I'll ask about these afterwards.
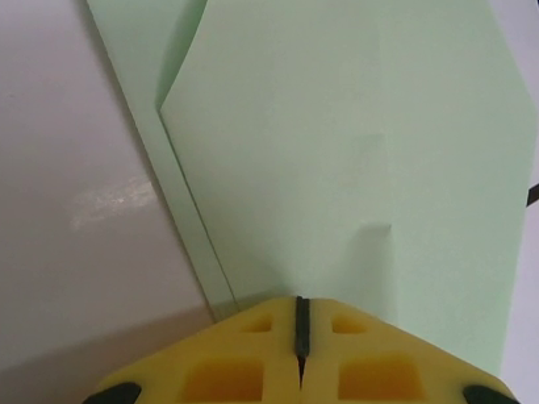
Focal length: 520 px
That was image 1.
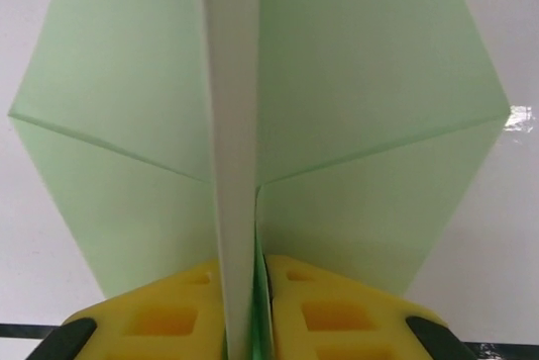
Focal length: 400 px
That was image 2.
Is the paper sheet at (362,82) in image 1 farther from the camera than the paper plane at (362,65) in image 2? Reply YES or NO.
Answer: YES.
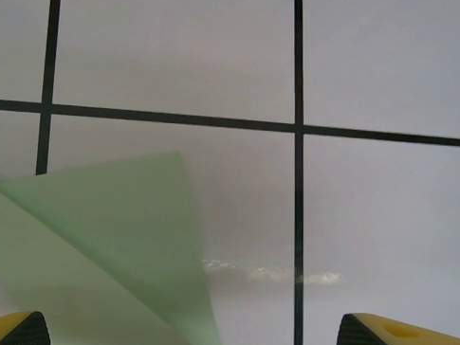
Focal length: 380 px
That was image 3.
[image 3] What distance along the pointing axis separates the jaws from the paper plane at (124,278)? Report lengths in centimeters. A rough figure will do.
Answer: 4 cm.
